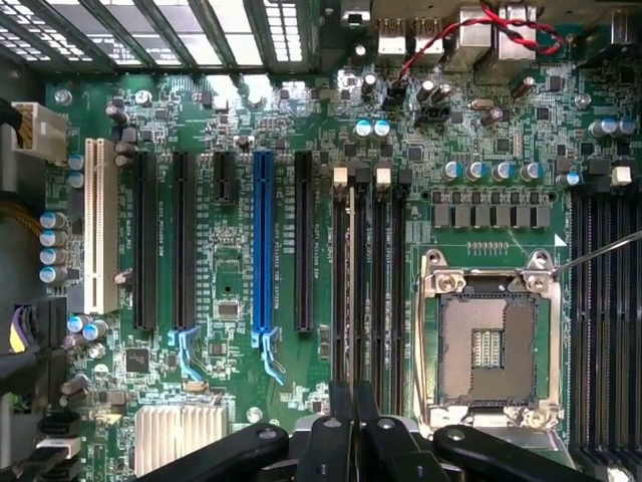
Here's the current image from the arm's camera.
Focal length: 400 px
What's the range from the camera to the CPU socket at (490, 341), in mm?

205mm

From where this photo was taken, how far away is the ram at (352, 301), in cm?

20.4cm

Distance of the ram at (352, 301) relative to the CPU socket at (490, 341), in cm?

7.5cm

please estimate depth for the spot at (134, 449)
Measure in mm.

206mm

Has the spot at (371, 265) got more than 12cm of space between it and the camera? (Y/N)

Y

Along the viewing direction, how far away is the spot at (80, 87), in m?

0.205m

